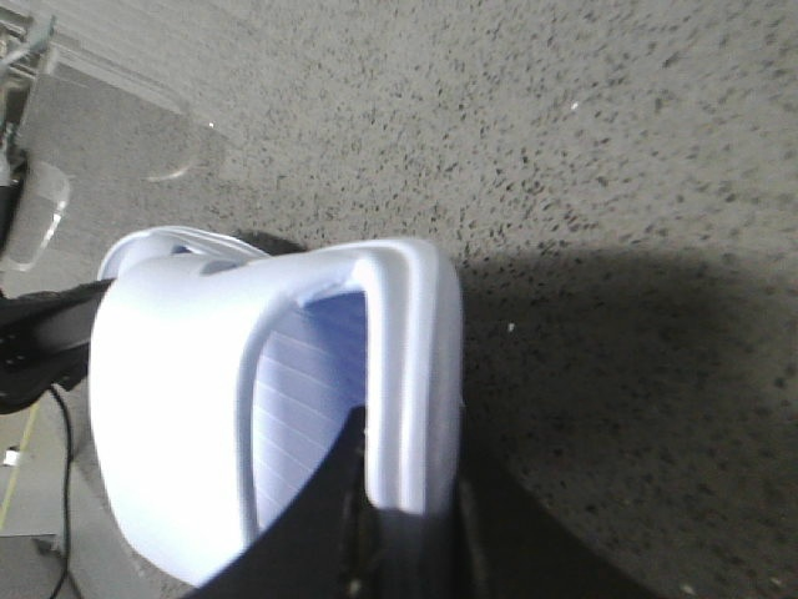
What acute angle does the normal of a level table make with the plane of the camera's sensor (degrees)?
42
